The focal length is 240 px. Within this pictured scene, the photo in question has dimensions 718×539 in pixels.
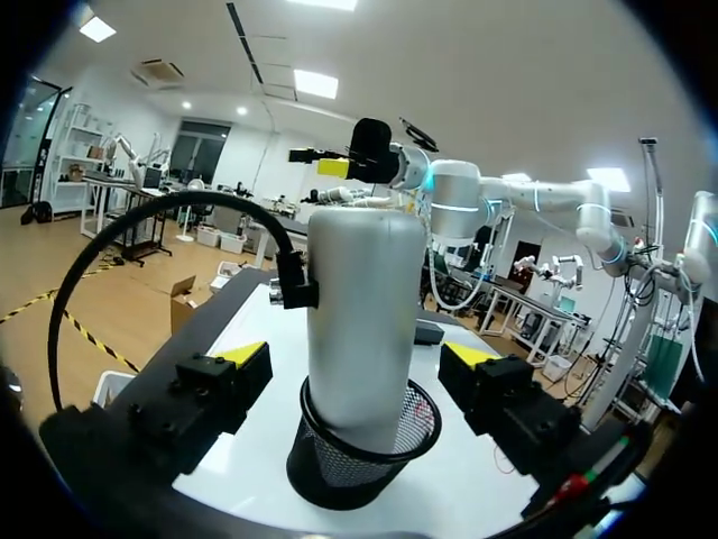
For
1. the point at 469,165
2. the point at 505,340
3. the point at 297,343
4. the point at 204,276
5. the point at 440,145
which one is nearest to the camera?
the point at 297,343

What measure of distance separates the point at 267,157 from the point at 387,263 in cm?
540.4

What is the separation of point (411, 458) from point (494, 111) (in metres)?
2.96

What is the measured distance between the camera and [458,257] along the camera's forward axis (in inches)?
189.00

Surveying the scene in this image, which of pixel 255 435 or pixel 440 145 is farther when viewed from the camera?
pixel 440 145

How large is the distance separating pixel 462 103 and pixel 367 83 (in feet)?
3.80

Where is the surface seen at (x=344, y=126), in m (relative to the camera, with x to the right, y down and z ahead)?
(-0.241, -2.386, 3.671)

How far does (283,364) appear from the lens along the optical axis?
0.866 ft

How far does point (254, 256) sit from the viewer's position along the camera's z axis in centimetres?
350.1

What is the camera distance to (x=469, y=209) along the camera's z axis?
1.378 feet

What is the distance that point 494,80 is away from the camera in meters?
1.43

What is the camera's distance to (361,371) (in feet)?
0.28

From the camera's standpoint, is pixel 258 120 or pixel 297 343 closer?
pixel 297 343

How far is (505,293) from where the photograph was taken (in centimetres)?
290.1

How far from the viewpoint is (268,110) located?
3.44 m

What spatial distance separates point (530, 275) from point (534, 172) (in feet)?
10.78

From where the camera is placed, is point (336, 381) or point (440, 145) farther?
point (440, 145)

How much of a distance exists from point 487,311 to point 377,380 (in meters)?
4.09

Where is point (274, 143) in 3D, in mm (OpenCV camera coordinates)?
(-1858, -2625, 4518)

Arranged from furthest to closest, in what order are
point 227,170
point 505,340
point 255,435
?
point 227,170 → point 505,340 → point 255,435

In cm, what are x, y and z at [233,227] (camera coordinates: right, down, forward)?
(-208.2, -58.4, 354.2)

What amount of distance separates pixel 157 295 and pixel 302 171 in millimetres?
4036

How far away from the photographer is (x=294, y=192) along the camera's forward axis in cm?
479.0
